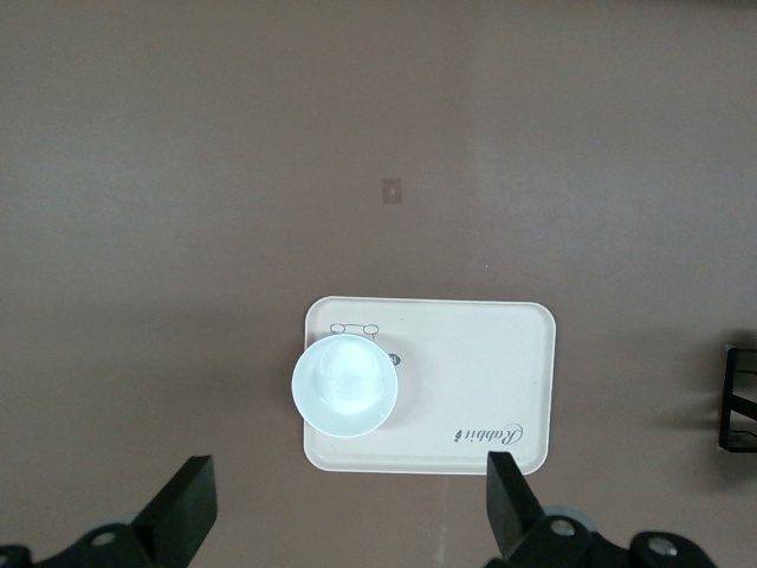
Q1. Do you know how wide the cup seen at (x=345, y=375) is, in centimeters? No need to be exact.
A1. Around 12cm

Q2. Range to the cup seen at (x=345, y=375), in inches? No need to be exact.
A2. Around 22in

